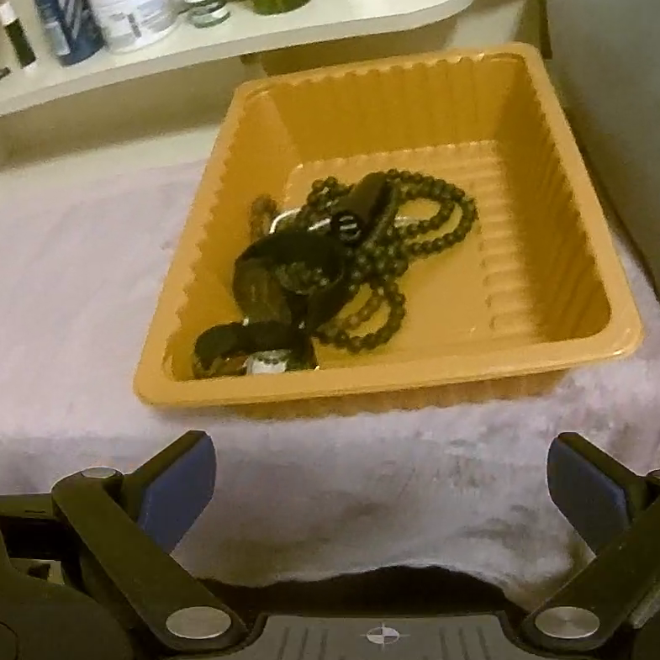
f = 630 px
is the orange tray at (530,298) more than 380 millimetres across
Write 1 for yes and 0 for no. 0
Which way does the orange tray at (530,298) need to move, left or right, to be horizontally centred in the photo? left
